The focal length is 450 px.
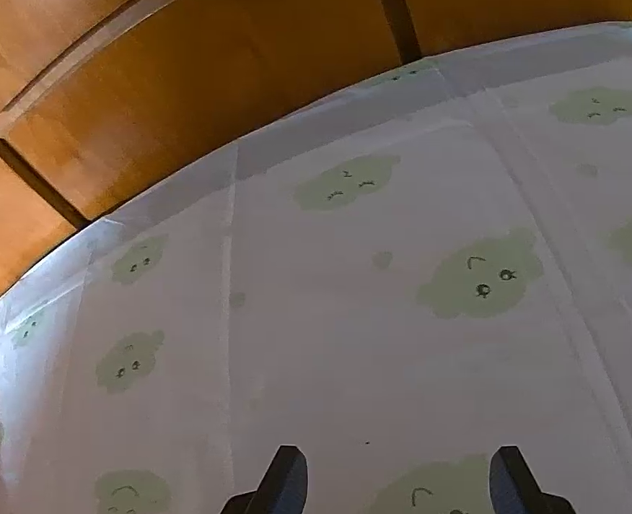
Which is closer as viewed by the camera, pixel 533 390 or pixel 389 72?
pixel 533 390

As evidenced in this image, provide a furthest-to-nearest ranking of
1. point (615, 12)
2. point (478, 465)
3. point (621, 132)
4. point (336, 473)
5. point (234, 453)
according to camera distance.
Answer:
point (615, 12), point (621, 132), point (234, 453), point (336, 473), point (478, 465)

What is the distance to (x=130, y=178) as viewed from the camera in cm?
43.6

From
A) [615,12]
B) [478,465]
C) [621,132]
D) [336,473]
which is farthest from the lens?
[615,12]

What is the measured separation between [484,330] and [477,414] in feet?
0.137

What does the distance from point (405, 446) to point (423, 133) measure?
0.214 meters

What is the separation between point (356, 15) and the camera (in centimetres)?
34.1

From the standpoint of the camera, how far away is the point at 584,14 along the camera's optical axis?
12.84 inches

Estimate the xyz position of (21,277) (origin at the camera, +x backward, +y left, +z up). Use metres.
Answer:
(-0.476, 0.378, -0.006)

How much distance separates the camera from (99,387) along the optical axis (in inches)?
11.39

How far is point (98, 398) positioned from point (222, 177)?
0.200 m

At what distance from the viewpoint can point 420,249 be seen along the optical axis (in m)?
0.241

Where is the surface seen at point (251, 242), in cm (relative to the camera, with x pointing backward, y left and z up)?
(-30.2, 4.4, 1.0)

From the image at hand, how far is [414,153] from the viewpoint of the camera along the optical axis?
29.2 centimetres

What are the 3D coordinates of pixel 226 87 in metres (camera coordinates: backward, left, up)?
(-0.380, 0.085, 0.155)

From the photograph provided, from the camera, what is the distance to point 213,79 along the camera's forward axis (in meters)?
0.372

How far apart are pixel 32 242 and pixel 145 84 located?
254mm

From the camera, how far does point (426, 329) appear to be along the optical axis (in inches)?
8.27

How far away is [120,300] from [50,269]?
176 millimetres

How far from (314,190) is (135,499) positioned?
0.231 metres

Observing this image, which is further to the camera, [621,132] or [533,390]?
[621,132]

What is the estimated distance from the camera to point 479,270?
21.8 centimetres
